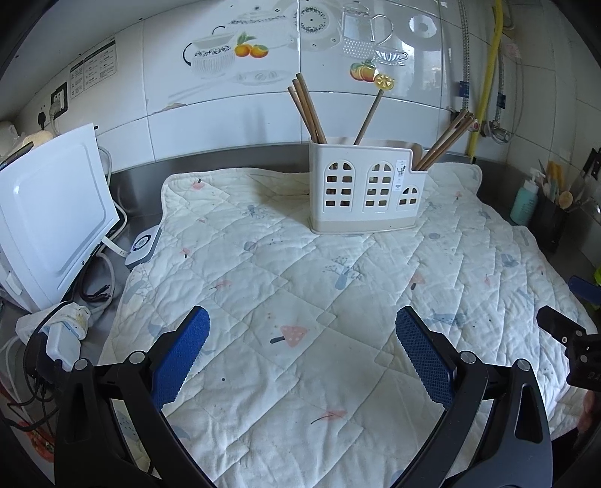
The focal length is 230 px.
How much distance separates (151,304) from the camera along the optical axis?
0.240 meters

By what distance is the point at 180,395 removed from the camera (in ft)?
0.510

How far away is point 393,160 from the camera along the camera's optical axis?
30.2cm

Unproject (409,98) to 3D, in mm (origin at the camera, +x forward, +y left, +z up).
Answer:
(397, -235, 319)

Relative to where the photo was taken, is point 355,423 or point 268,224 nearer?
point 355,423

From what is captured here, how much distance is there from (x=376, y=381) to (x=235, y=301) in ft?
0.570

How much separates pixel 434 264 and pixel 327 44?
44.2 cm

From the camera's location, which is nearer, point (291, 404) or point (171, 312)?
point (291, 404)

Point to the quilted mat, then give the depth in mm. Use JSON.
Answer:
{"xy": [286, 285], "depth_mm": 275}

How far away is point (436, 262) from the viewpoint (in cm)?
30.3

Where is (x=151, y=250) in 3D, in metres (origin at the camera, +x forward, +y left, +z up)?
(0.312, 0.241, -0.013)

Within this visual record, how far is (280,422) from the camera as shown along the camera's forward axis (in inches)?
5.72

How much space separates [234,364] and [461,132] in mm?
413

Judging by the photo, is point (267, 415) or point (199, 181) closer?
point (267, 415)

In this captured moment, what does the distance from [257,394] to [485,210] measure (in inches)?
24.20

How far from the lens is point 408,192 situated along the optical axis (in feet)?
1.125

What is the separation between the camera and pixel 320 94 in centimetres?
38.9

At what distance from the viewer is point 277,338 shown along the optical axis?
21.5 centimetres
